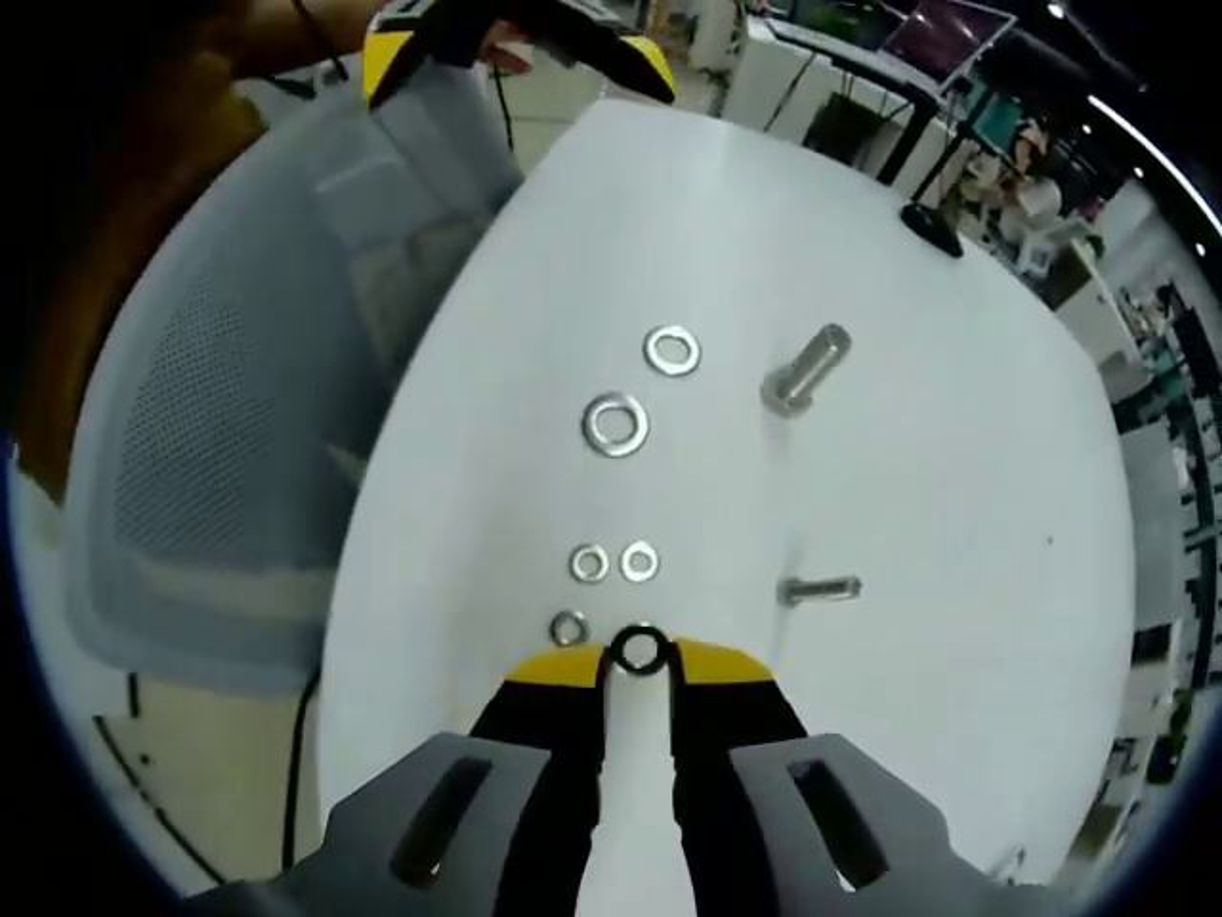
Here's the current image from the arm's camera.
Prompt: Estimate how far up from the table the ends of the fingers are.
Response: 6.1 cm.

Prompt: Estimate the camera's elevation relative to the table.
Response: 19.8 cm.

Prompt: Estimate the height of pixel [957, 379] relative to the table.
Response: 0.0 cm.

